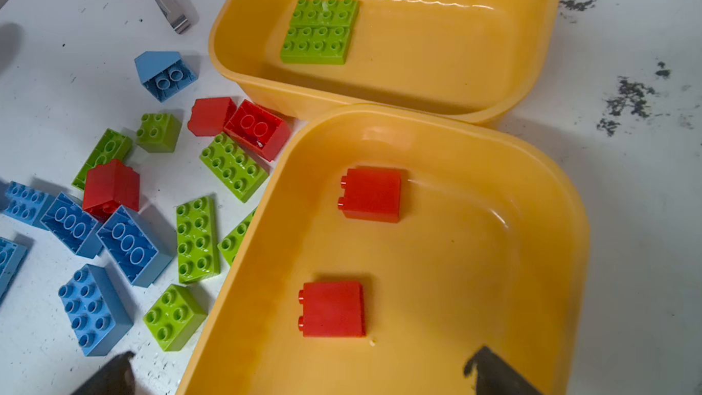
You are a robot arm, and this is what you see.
- Where should a robot be, right or left of the square green brick @ x=159, y=131, to pull it away from the side edge of the picture it's nearest?
- right
- Pulling the blue brick @ x=90, y=299 toward the side edge of the photo it's farthest from: left or right?
- right
- In a coordinate system for this image where y increases upward, would the square green brick @ x=159, y=131 get a higher y value than the green lego @ x=176, y=316?
- yes
